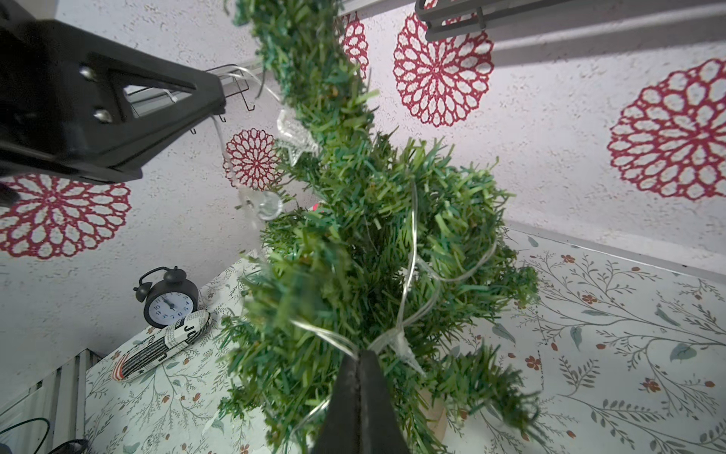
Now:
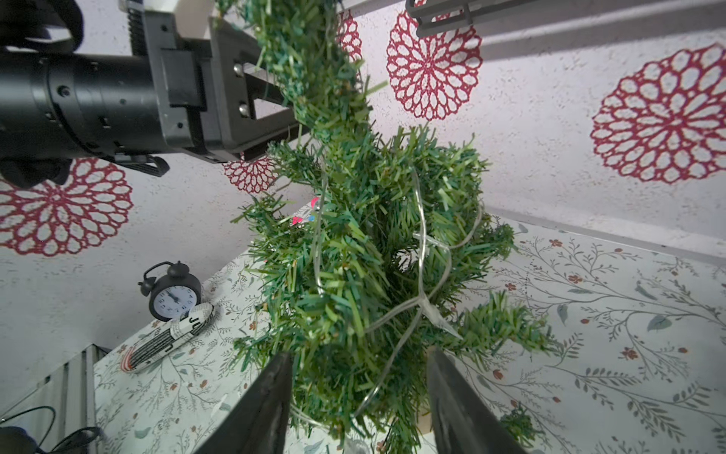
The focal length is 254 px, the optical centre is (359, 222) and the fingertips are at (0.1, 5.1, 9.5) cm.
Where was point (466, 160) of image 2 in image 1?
[476, 187]
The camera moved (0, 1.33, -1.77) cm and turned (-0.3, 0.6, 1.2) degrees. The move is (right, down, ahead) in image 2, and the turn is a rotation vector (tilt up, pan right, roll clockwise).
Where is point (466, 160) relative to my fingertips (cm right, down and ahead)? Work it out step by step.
Same point in image 1: (476, 187)
Lens distortion: small, but non-square pixels can throw off triangulation
Depth ~ 16.0 cm
Right of the camera ~ 6.7 cm
Down from the camera ~ -3.6 cm
Offset = (right, down, depth) - fingertips = (6.7, -3.6, 16.0) - (0.1, 5.1, 9.5) = (6.6, -8.7, 6.5) cm
Between the fingers? no
